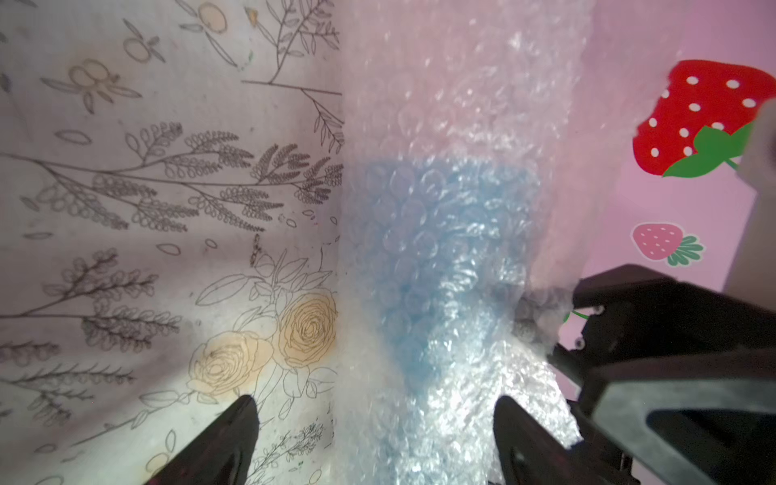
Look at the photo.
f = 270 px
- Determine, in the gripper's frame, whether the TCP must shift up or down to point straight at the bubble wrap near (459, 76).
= Up
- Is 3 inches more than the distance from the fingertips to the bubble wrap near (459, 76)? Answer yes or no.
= No
